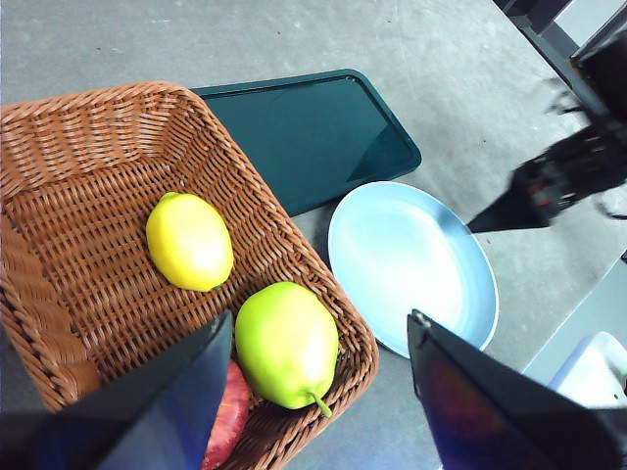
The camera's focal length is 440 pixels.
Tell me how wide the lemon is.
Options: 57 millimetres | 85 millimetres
57 millimetres

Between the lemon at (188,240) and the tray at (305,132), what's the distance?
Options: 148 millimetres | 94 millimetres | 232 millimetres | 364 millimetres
232 millimetres

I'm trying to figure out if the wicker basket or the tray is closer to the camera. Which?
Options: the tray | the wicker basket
the wicker basket

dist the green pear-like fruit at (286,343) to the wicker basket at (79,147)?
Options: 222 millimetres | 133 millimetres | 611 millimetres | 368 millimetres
222 millimetres

